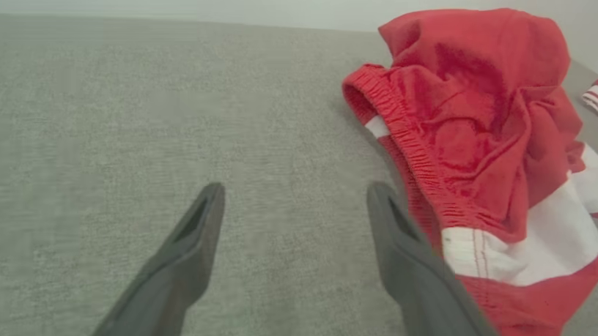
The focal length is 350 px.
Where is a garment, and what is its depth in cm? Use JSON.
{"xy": [482, 154], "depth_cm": 20.9}
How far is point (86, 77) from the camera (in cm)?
24.0
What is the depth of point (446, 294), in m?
0.071
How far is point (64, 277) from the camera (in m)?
0.148
